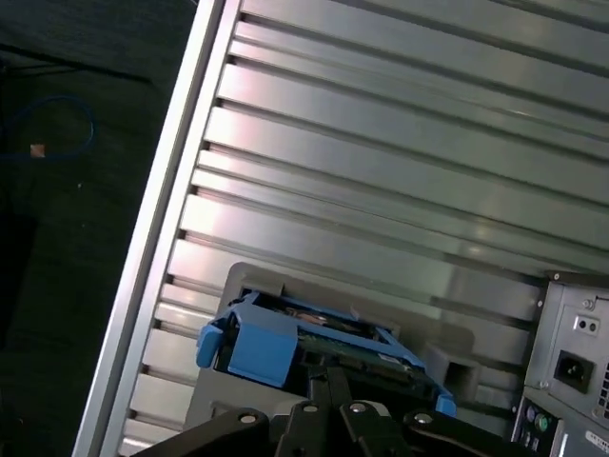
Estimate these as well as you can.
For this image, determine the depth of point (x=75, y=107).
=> 114.1 centimetres
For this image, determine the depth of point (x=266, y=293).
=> 27.6 centimetres
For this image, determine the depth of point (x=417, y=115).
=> 33.2 centimetres
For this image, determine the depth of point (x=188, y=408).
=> 31.1 centimetres
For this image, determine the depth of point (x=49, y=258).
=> 111.5 centimetres
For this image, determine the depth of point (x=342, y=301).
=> 31.9 centimetres
